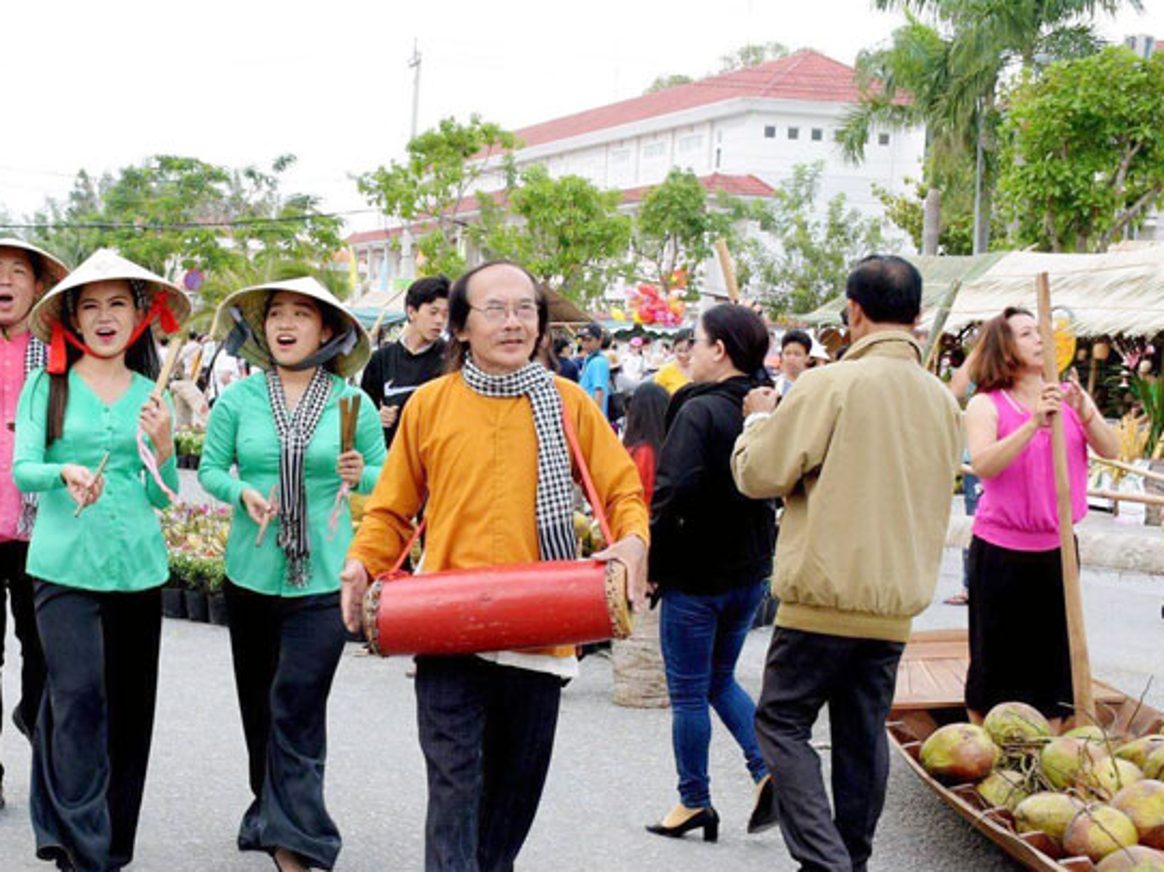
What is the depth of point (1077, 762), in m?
5.707
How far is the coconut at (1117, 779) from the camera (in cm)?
545.7
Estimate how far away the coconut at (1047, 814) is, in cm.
536.7
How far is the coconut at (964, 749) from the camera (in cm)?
596.1
